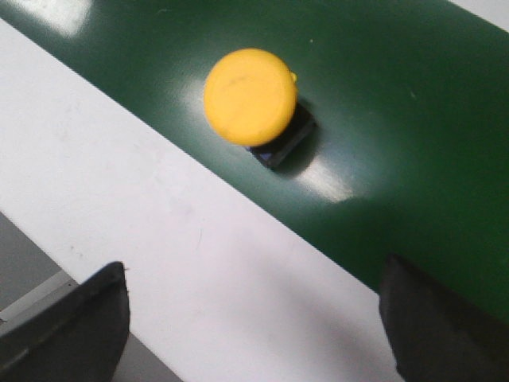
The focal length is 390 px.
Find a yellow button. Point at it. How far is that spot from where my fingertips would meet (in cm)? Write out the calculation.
Where the fingertips would meet: pixel (262, 289), depth ≈ 11.7 cm
Yellow button: pixel (250, 93), depth ≈ 15.0 cm
Forward = object depth - fingertip depth = 15.0 - 11.7 = 3.3 cm
Right of the fingertips ≈ -0.4 cm
Down from the fingertips ≈ -6.6 cm
Total distance = √(forward² + right² + down²) = √(3.3² + (-0.4)² + (-6.6)²) = 7.4 cm
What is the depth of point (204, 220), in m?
0.301
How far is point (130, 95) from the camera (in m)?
0.246
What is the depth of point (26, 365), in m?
0.066
